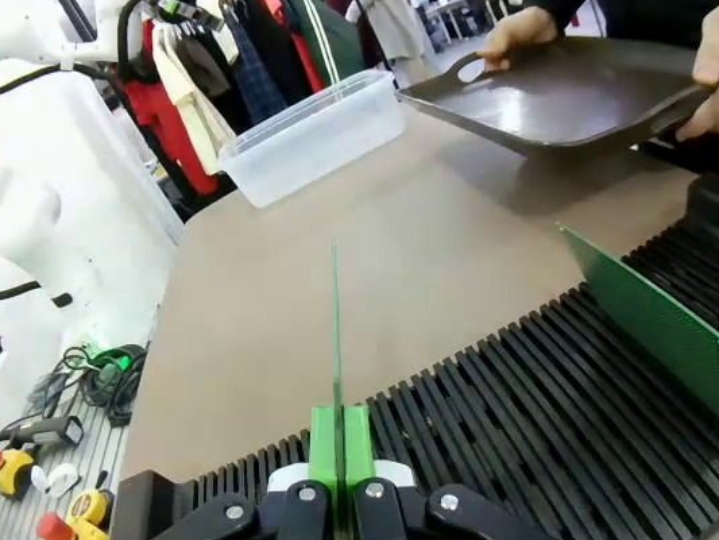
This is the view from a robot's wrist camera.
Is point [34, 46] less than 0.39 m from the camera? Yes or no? No
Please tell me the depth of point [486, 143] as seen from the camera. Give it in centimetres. The depth is 63.0 cm.
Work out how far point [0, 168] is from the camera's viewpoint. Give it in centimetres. It's about 73.7 cm away.
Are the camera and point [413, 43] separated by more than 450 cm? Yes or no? No
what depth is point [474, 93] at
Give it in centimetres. 62.7 cm, roughly.
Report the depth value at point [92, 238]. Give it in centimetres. It's about 180.2 cm away.
